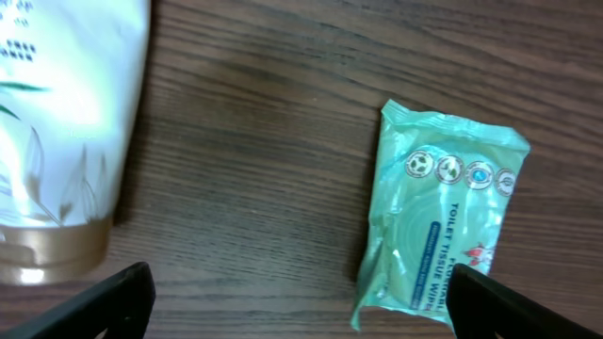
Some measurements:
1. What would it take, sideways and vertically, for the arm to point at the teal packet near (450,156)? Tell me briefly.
0.077m to the right and 0.012m up in the gripper's frame.
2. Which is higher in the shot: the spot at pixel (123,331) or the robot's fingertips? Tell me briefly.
The robot's fingertips are higher in the shot.
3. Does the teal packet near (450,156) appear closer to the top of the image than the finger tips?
Yes.
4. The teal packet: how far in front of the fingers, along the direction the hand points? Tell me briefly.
0.072m in the pointing direction.
